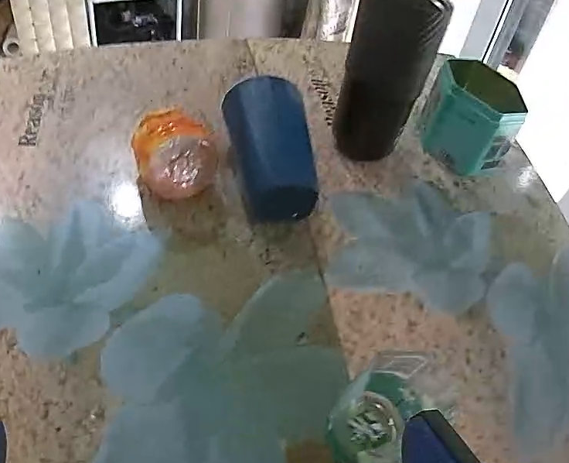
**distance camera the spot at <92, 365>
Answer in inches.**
Around 11.6 inches.

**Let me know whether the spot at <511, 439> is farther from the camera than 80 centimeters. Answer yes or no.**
No.

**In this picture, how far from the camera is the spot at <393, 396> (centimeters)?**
Around 24.9 centimeters.

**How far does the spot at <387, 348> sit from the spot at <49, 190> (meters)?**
Around 0.311 meters.

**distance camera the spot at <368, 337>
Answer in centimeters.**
Around 34.7 centimeters.

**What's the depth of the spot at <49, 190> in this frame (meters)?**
Around 0.380 meters.

